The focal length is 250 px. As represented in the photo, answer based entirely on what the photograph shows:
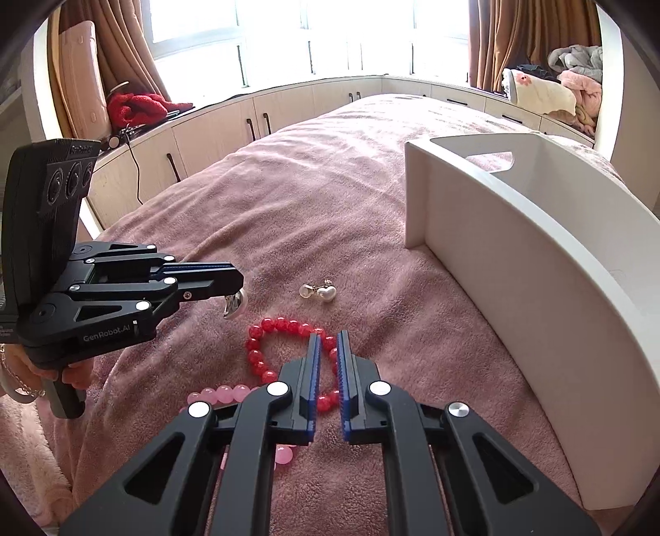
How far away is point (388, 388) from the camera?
0.078 m

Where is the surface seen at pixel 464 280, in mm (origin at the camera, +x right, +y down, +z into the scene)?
(101, 5, 171)

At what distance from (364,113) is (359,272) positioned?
47.1 cm

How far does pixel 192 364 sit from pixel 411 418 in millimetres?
155

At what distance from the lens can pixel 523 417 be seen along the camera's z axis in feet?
0.344

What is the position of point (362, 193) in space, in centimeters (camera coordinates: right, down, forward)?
(3.5, -8.7, 26.3)

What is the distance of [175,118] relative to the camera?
0.630 metres

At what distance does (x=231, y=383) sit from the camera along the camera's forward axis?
149mm

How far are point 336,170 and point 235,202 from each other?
13.2cm

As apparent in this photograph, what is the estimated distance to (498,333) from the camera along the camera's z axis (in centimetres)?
14.5

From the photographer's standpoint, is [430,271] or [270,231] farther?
[270,231]

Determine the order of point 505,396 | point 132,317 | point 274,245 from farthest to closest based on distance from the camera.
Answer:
point 274,245 → point 505,396 → point 132,317

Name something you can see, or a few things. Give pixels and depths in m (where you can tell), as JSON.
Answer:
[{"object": "red bead bracelet", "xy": [264, 351]}, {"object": "white open-top storage box", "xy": [515, 256], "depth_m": 0.105}, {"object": "pale pink bead bracelet", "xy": [222, 394]}]

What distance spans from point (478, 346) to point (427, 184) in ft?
0.392

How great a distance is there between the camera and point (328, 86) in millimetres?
1039

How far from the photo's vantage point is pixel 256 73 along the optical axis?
1280 mm

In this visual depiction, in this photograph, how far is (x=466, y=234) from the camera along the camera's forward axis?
0.481 ft

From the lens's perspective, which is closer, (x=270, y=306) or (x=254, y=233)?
(x=270, y=306)
